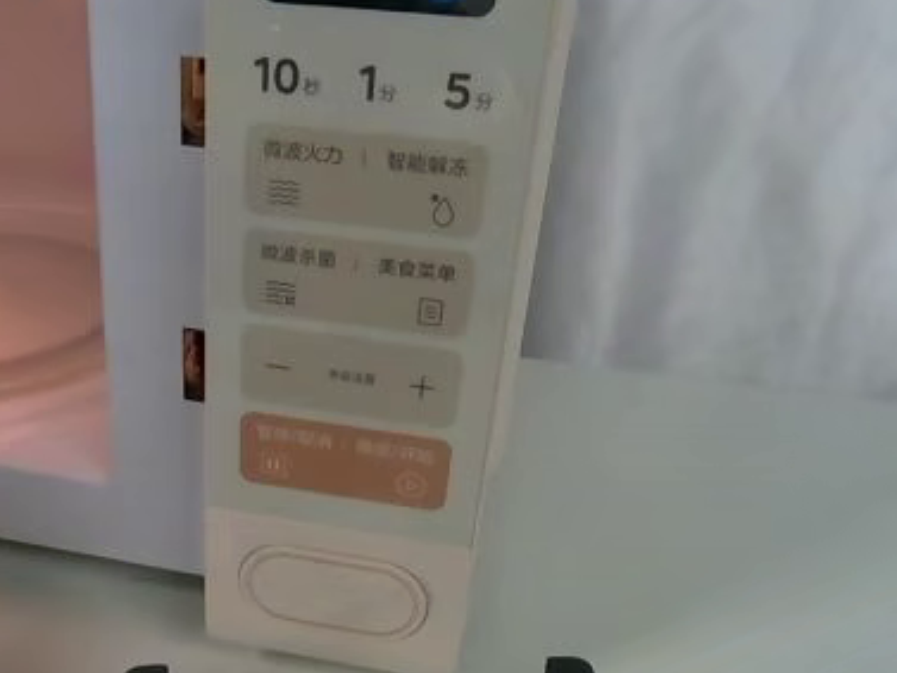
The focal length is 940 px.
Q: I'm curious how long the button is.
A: I'd put the button at 5.7 cm.
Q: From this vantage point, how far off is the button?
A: It's 28.1 cm away.
